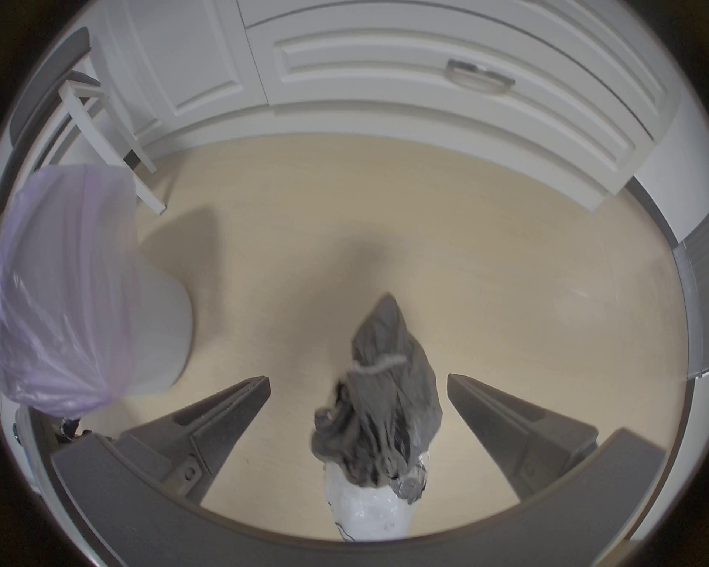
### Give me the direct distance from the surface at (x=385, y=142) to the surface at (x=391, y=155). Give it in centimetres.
5.1 centimetres

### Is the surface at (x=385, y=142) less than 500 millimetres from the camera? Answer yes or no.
yes

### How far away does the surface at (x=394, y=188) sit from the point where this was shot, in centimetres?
28.0 centimetres

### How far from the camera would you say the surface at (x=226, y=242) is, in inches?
10.4 inches

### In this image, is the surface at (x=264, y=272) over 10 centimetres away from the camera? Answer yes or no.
yes

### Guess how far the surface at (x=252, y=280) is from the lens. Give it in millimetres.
235 millimetres

